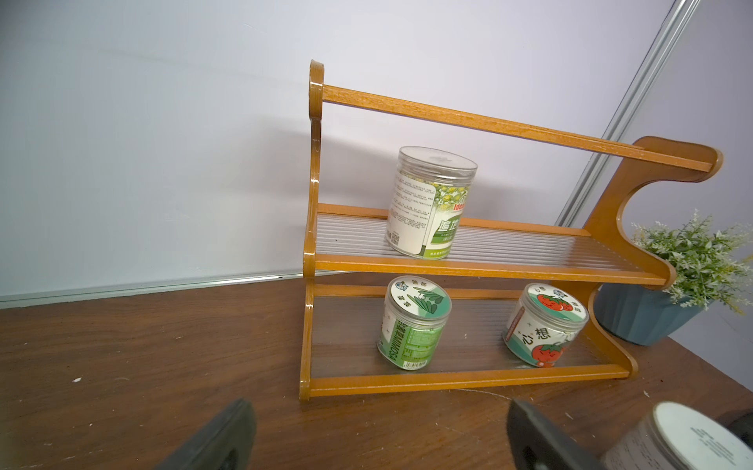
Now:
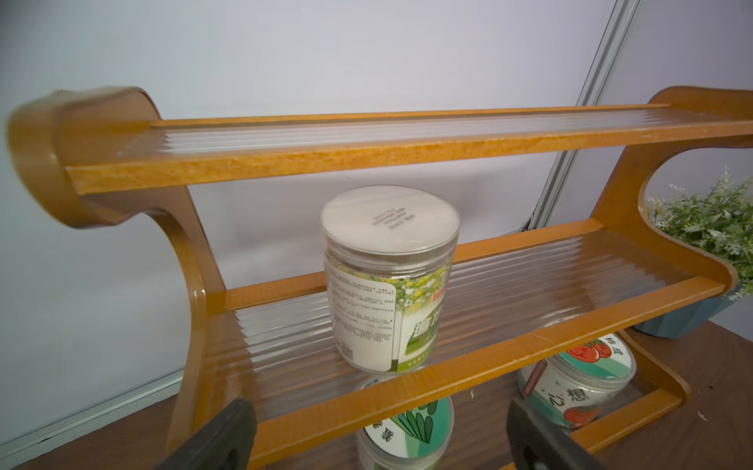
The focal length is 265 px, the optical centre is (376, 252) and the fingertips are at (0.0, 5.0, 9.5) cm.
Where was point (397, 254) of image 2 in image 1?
[441, 168]
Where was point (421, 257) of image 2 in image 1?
[453, 174]
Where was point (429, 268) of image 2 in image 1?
[455, 182]
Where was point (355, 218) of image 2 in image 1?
[420, 154]
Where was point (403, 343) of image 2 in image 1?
[431, 233]
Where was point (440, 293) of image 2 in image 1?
[460, 207]
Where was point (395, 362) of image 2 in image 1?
[423, 247]
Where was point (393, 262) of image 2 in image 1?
[438, 172]
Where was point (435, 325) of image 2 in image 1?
[453, 231]
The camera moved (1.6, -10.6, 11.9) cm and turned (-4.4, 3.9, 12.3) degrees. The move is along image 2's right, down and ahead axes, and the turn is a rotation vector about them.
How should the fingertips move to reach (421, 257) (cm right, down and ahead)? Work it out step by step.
In image 1: (453, 174)
Lens distortion: small, but non-square pixels can throw off triangulation
Estimated depth ≈ 13.7 cm
Right of the camera = (x − centre x) × depth ÷ focal length = (421 − 376) × 13.7 ÷ 265 = 2.3 cm
Down from the camera = (y − centre y) × depth ÷ focal length = (257 − 252) × 13.7 ÷ 265 = 0.3 cm
From the fingertips = (right, down, depth) − fingertips = (2.3, 0.3, 13.7) − (0.0, 5.0, 9.5) = (2.3, -4.7, 4.2) cm
Between the fingers? no
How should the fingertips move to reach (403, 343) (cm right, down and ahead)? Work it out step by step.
In image 1: (431, 233)
Lens distortion: small
With the camera's turn undone = (431, 233) rotated by (4.4, -3.9, -12.3) degrees = (406, 203)
Disparity in y = 203 − 343 = -140 px
Pixels from centre = 203 − 252 = -49 px
Depth = (focal length × move down − pixels from centre × move ahead) ÷ disparity = (265 × (-10.6) − (-49) × 11.9) ÷ (-140) = (-2809 − (-583.1)) ÷ (-140) = -2225.9 ÷ (-140) = 15.9 cm
Right of the camera ≈ 1.6 cm
Down from the camera ≈ 5.1 cm
From the fingertips = (right, down, depth) − fingertips = (1.6, 5.1, 15.9) − (0.0, 5.0, 9.5) = (1.6, 0.1, 6.4) cm
Between the fingers? no
